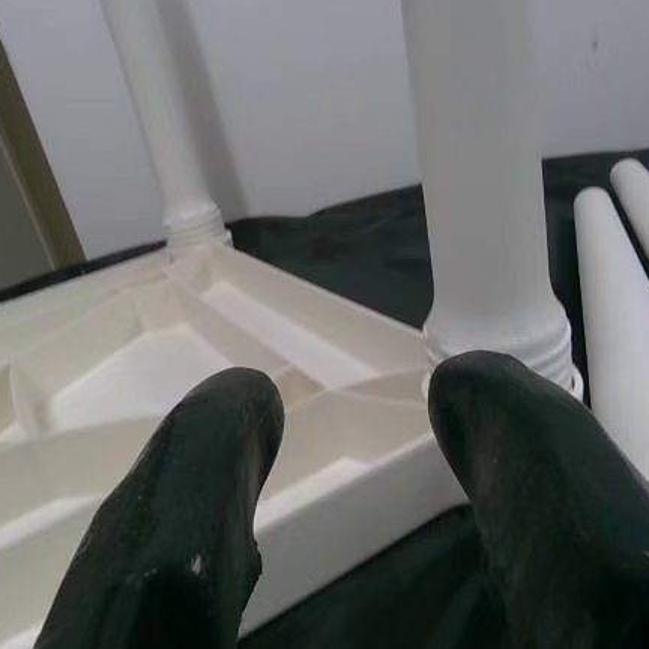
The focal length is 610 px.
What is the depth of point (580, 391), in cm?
20.9
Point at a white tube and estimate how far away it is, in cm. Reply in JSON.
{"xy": [191, 217], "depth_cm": 50.8}
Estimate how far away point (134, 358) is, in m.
0.34
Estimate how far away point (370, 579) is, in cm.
17.5
